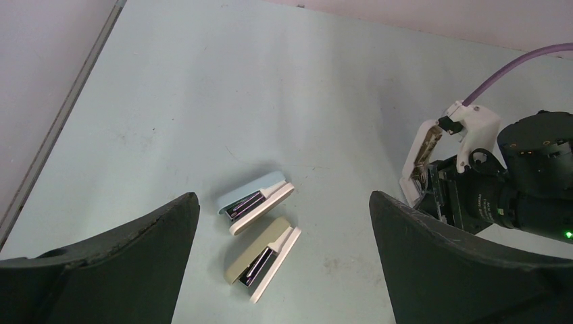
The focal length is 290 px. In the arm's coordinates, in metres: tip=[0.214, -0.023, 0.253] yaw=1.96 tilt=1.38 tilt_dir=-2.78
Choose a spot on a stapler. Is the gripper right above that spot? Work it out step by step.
Stapler: pixel (263, 256)
Going straight down, the gripper lands at: (256, 266)
Offset right in the picture ≈ 0.009 m
Offset up in the picture ≈ 0.012 m
Picture right, in the arm's axes = (cos(yaw), sin(yaw)) = (cos(1.96), sin(1.96)) = (-0.379, 0.925)
Picture up, in the arm's axes = (-sin(yaw), cos(yaw)) = (-0.925, -0.379)
Move = offset right * picture right + offset up * picture up = 0.009 * (-0.379, 0.925) + 0.012 * (-0.925, -0.379) = (-0.015, 0.004) m
Target = tip + move = (0.214, -0.023) + (-0.015, 0.004) = (0.199, -0.019) m
Length of the move = sqrt((-0.015)^2 + 0.004^2) = 0.016 m
Lined up (within 0.02 m)? 0.016 < 0.02, so yes
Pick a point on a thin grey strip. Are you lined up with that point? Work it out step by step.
Thin grey strip: pixel (20, 197)
Going straight down, the gripper lands at: (256, 266)
Offset right in the picture ≈ -0.298 m
Offset up in the picture ≈ 0.081 m
Picture right, in the arm's axes = (cos(yaw), sin(yaw)) = (cos(1.96), sin(1.96)) = (-0.379, 0.925)
Picture up, in the arm's axes = (-sin(yaw), cos(yaw)) = (-0.925, -0.379)
Move = offset right * picture right + offset up * picture up = -0.298 * (-0.379, 0.925) + 0.081 * (-0.925, -0.379) = (0.038, -0.306) m
Target = tip + move = (0.214, -0.023) + (0.038, -0.306) = (0.252, -0.329) m
Length of the move = sqrt(0.038^2 + (-0.306)^2) = 0.308 m
Lined up (within 0.02 m)? 0.308 >= 0.02, so no
